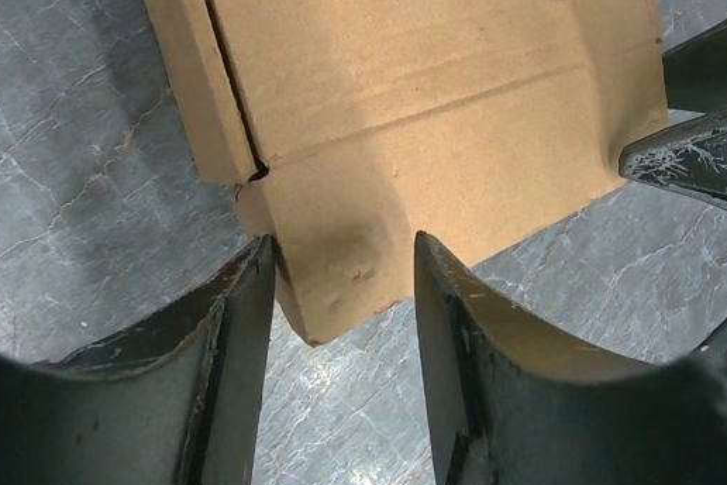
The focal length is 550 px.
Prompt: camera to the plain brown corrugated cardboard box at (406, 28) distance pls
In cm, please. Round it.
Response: 16

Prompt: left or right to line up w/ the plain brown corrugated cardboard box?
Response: right

